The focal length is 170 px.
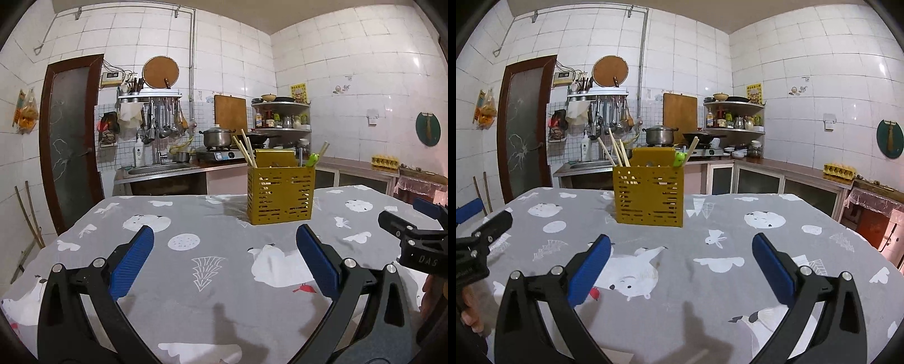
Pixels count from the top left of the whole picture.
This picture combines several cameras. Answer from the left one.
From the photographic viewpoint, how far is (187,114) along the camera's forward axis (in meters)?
1.611

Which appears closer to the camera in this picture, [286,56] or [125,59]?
[125,59]

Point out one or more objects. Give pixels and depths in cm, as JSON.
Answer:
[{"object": "bench", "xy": [196, 308], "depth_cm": 16.1}, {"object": "green frog-topped utensil", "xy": [313, 159], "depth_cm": 34.9}]

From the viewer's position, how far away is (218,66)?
5.591 ft

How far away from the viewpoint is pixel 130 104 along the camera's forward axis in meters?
1.181

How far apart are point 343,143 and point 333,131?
18.8cm

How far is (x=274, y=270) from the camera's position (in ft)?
0.744

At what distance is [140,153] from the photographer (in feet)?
4.517

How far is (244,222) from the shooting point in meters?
0.387

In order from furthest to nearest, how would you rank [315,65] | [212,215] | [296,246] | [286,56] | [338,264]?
[286,56], [315,65], [212,215], [296,246], [338,264]

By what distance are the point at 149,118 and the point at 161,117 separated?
11.4 cm

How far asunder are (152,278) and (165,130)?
1.427 metres

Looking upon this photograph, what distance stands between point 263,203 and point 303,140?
1860 millimetres

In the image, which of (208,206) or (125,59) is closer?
(208,206)

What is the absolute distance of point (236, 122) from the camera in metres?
1.925

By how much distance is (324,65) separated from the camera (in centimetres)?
151.8

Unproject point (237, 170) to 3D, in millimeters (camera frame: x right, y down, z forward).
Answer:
(114, -60, 1392)

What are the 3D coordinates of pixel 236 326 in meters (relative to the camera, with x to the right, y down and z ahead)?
(0.013, 0.159, 0.136)
